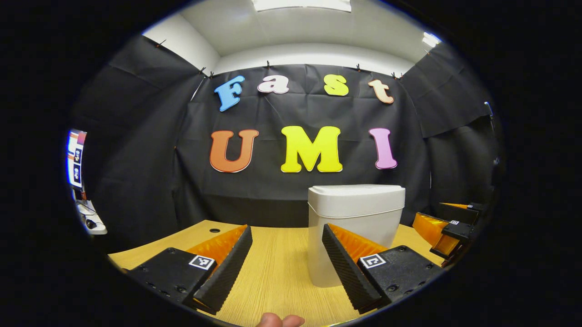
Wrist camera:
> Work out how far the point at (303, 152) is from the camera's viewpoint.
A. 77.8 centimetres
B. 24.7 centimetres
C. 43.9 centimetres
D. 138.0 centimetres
A
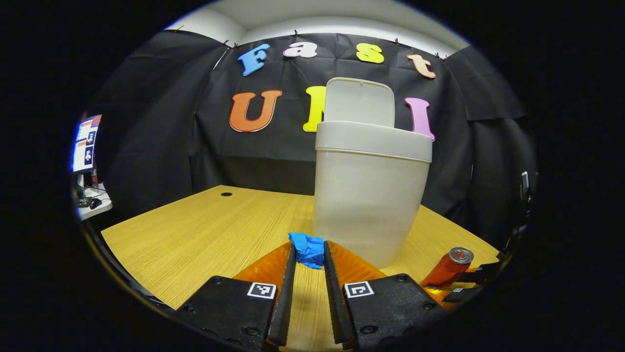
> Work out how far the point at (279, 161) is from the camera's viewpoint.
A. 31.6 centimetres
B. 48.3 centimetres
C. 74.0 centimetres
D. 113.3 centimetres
C
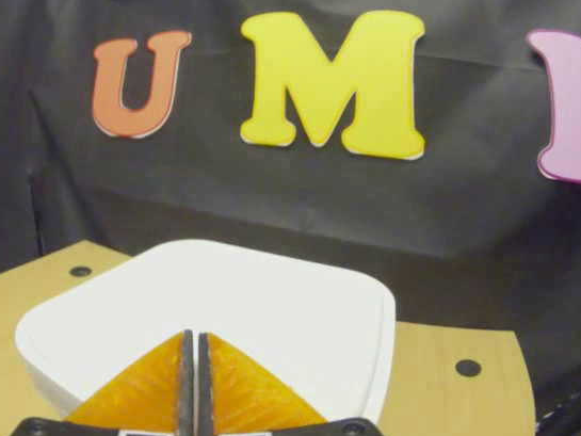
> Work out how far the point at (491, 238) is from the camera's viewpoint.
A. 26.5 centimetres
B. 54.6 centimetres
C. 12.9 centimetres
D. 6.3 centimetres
B
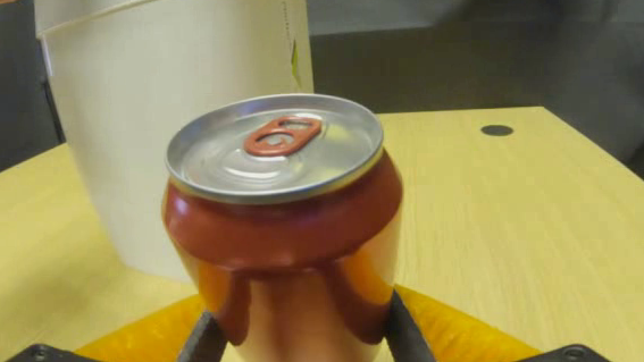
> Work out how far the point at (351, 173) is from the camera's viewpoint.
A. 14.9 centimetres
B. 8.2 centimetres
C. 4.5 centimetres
B
